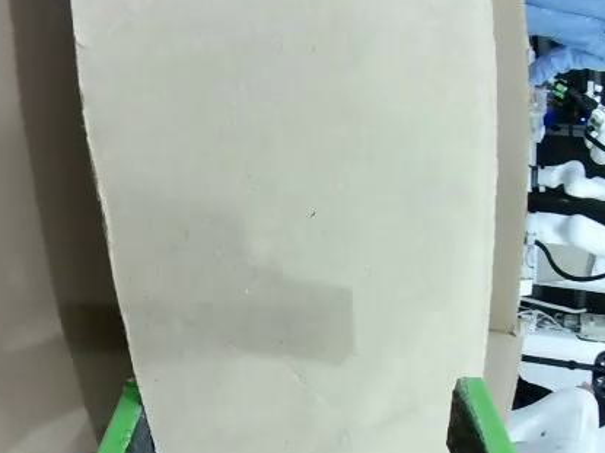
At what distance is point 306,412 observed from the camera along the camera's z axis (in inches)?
6.21

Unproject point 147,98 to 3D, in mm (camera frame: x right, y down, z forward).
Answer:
(-36, -30, 116)

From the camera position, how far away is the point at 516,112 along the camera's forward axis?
0.40m

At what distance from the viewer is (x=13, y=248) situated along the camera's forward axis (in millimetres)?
123

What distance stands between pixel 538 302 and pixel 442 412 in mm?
4686

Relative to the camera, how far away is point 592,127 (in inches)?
70.20

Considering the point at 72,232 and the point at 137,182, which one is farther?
the point at 72,232

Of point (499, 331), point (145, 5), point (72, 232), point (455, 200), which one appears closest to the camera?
point (145, 5)

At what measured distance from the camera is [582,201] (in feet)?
7.49

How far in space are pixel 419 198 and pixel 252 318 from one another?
62mm

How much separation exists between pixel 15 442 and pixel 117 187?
3.07 inches

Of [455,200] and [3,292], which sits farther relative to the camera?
[455,200]

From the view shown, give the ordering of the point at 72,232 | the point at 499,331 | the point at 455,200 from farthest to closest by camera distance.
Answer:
the point at 499,331 > the point at 455,200 > the point at 72,232

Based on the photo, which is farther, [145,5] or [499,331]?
[499,331]

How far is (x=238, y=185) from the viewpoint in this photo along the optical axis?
132mm

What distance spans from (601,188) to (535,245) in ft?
2.18

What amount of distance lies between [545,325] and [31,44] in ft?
16.78

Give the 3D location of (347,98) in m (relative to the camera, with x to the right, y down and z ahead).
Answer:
(0.012, -0.035, 0.140)

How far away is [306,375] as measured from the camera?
0.15 metres

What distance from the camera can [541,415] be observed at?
2.599 ft

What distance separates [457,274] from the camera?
174mm

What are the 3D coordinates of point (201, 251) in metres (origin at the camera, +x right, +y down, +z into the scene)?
(-0.025, 0.006, 0.131)

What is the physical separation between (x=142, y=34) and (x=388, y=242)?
0.299 ft
